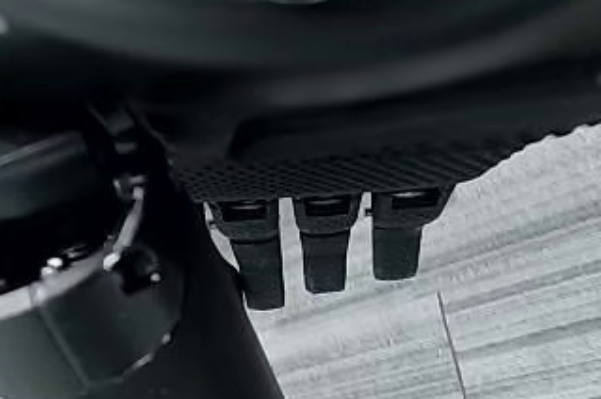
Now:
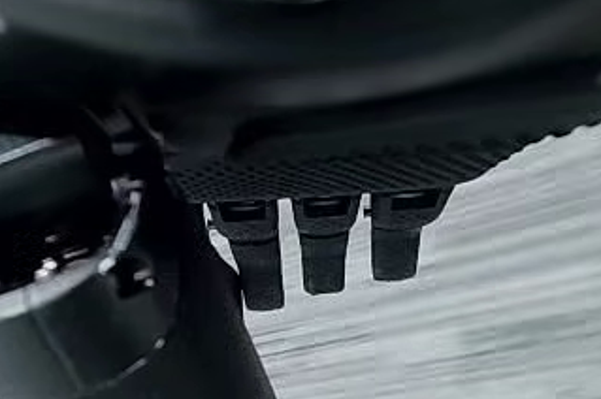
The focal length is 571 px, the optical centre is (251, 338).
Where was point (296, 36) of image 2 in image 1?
on the gripper
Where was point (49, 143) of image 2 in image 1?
on the gripper
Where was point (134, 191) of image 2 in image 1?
on the gripper
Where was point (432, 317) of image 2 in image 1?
out of view
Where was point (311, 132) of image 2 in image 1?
on the gripper
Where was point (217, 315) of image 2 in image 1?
on the gripper
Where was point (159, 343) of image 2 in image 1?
on the gripper
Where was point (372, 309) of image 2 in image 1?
out of view
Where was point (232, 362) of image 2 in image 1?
on the gripper
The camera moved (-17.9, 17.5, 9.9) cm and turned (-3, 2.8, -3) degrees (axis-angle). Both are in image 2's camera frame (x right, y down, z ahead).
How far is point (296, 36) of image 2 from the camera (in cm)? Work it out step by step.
Match in image 1: it moves with the camera, so can't triangulate
Depth by eye ≈ 4.8 cm
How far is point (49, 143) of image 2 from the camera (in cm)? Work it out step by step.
Match in image 1: it moves with the camera, so can't triangulate
Depth by eye ≈ 5.8 cm
